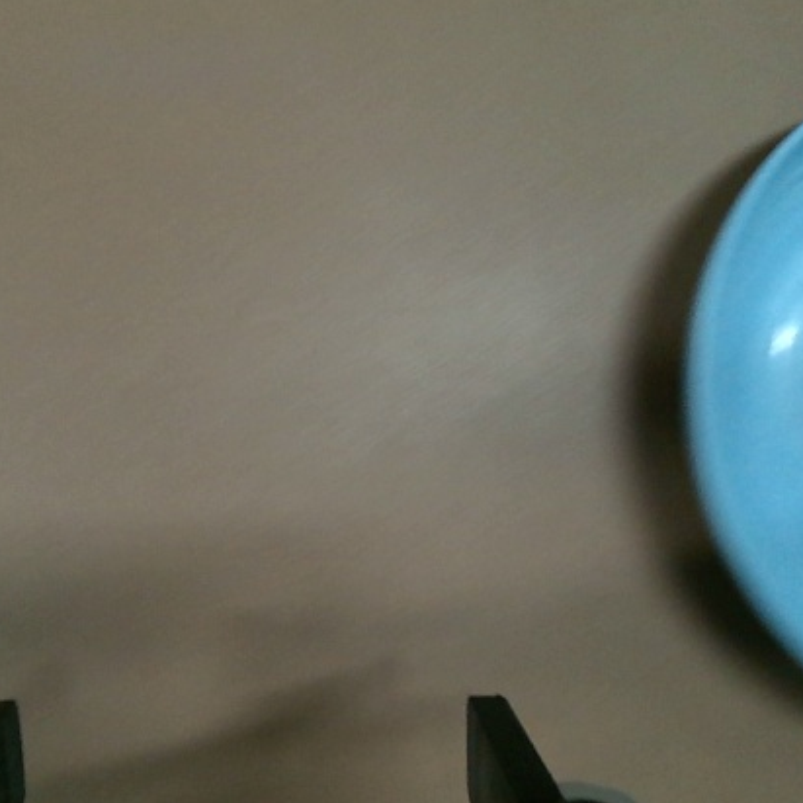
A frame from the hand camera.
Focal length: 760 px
The blue plate near column 802, row 395 lies to the gripper's right.
Along the tool axis, the blue plate near column 802, row 395 sits beyond the tool tip by 6.2cm.
